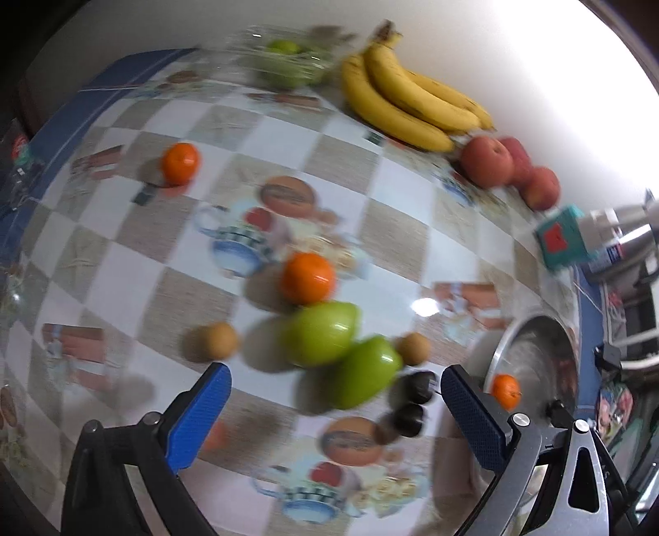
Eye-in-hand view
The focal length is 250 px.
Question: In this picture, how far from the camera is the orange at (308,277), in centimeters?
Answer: approximately 15.6 centimeters

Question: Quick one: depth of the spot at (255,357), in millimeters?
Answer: approximately 163 millimeters

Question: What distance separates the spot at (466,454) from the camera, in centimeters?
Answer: approximately 17.8 centimeters

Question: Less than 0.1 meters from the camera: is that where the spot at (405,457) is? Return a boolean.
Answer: false

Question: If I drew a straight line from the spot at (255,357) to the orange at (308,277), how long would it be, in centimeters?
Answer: approximately 6.6 centimeters

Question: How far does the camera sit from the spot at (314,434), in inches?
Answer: approximately 6.2 inches

